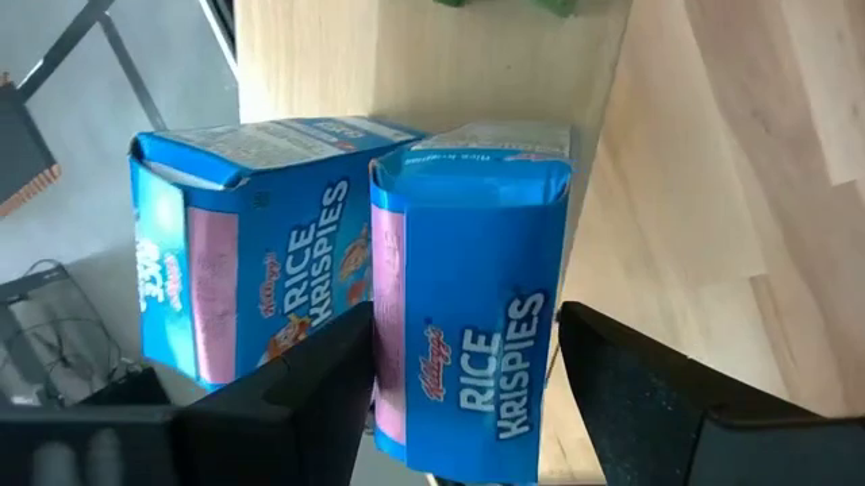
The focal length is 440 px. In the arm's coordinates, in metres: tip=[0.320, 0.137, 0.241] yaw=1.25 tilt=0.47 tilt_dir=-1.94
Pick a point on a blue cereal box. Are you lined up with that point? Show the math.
Blue cereal box: at (472, 319)
Going straight down, the gripper lands at: (475, 322)
Gap right in the image ≈ 0.008 m
Gap up in the image ≈ 0.014 m
Image right, in the arm's axes = (cos(yaw), sin(yaw)) = (cos(1.25), sin(1.25)) = (0.315, 0.949)
Image up, in the arm's axes = (-sin(yaw), cos(yaw)) = (-0.949, 0.315)
Move = gap right × image right + gap up × image up = 0.008 × (0.315, 0.949) + 0.014 × (-0.949, 0.315) = (-0.011, 0.012) m
Goal = tip + move = (0.320, 0.137) + (-0.011, 0.012) = (0.309, 0.149) m
Distance to move = √((-0.011)² + 0.012²) = 0.016 m
Lined up (within 0.02 m)? 0.016 < 0.02, so yes
